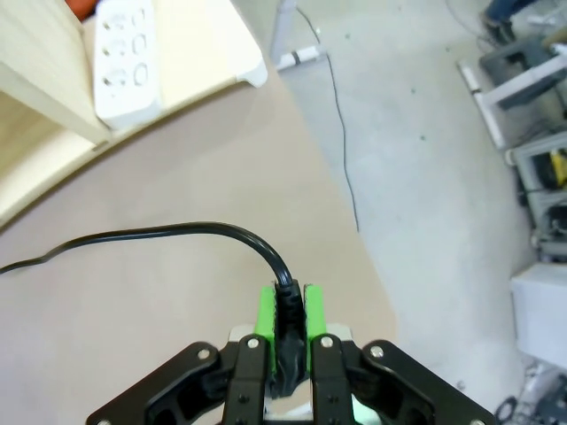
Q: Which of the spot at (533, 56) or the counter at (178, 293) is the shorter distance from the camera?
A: counter at (178, 293)
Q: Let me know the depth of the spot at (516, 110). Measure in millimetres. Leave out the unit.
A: 1496
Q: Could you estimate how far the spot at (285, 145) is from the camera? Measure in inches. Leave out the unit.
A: 15.9
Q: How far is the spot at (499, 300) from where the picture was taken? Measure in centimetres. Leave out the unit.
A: 142.0
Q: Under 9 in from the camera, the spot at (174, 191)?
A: No.
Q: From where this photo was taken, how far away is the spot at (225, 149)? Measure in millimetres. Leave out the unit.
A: 393
